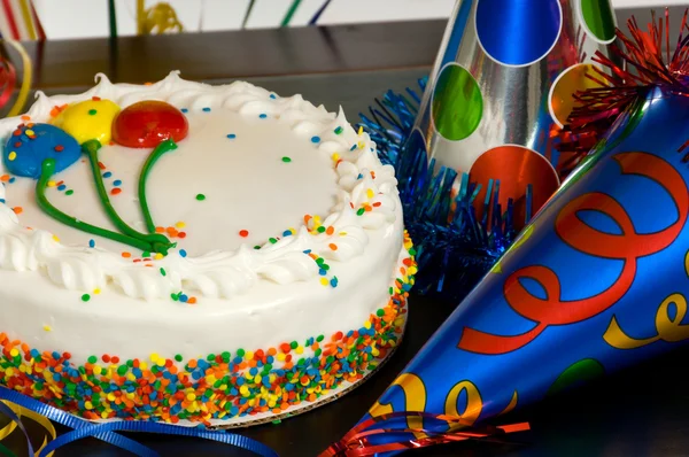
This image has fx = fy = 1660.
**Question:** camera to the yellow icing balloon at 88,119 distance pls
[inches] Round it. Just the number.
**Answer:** 35

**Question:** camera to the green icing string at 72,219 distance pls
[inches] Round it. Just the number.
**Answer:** 32

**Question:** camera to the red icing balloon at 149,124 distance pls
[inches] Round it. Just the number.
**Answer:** 34

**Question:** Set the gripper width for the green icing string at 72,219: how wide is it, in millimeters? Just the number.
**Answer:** 5

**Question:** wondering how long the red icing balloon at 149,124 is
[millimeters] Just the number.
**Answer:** 39

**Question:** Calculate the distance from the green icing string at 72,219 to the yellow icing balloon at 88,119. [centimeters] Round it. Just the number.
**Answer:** 9

